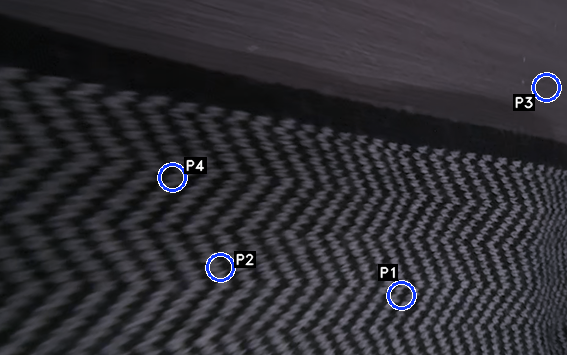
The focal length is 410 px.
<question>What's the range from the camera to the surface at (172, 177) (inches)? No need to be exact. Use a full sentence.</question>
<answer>The camera sees the surface at (172, 177) at a depth of 7 inches.</answer>
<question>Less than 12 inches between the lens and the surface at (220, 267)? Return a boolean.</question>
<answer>True</answer>
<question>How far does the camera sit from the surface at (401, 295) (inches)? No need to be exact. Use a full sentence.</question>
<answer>From the viewpoint of this photo, the surface at (401, 295) is 8 inches away.</answer>
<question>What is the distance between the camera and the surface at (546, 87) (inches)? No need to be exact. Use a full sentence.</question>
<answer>The distance between the camera and the surface at (546, 87) comes out to 10 inches.</answer>
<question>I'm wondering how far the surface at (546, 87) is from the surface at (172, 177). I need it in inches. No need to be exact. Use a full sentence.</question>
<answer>The surface at (172, 177) and the surface at (546, 87) sit about 10 inches from each other.</answer>
